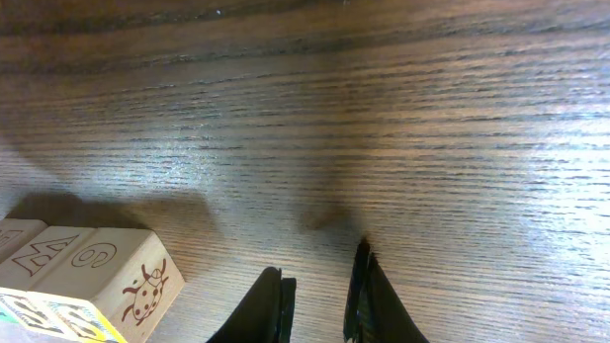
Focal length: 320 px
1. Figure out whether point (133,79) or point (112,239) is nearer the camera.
Point (133,79)
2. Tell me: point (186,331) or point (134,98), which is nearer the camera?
Point (134,98)
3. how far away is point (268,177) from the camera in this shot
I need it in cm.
8.9 centimetres
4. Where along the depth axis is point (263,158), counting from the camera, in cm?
8.6 centimetres
